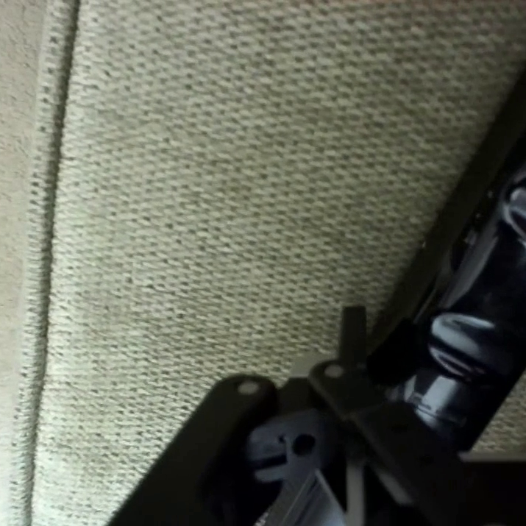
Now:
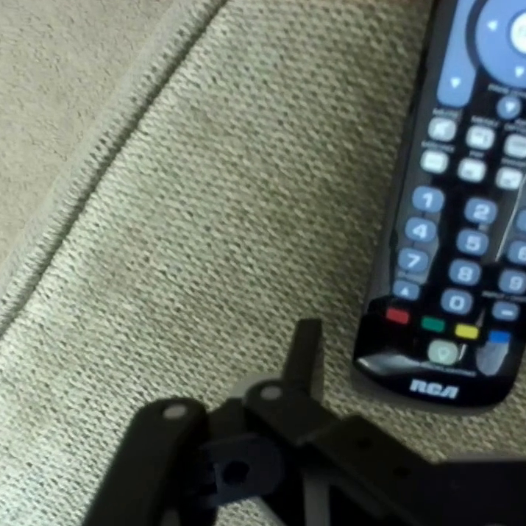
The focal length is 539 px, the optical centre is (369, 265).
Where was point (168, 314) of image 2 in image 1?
[174, 324]
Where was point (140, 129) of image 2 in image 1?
[65, 156]
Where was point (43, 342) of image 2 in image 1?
[77, 397]
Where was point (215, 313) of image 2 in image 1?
[216, 304]
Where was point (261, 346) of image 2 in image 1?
[274, 318]
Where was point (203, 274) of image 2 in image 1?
[187, 272]
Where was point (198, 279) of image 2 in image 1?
[184, 279]
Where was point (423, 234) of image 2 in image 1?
moved
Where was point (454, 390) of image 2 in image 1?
moved
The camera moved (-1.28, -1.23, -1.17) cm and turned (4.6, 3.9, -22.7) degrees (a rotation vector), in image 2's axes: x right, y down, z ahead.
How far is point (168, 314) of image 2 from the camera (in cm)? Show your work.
Same point in image 1: (174, 324)
Lens distortion: small
Without the rotation = (174, 324) rotated by (-4.6, -3.9, 22.7) degrees = (114, 279)
Shift in x = 114 - 168 = -54 px
Pixels from centre = 114 - 369 = -255 px
Depth = (focal length * move right - pixels from centre * move ahead) / shift = (539 * (-1.28) - (-255) * (-1.17)) / (-54) = (-689.92 - 298.35) / (-54) = -988.27 / (-54) = 18.3 cm
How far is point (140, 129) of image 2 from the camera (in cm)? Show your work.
Same point in image 1: (65, 156)
Lens distortion: small
Without the rotation = (65, 156) rotated by (-4.6, -3.9, 22.7) degrees = (82, 79)
Shift in x = 82 - 140 = -58 px
Pixels from centre = 82 - 369 = -287 px
Depth = (focal length * move right - pixels from centre * move ahead) / shift = (539 * (-1.28) - (-287) * (-1.17)) / (-58) = (-689.92 - 335.79) / (-58) = -1025.71 / (-58) = 17.7 cm
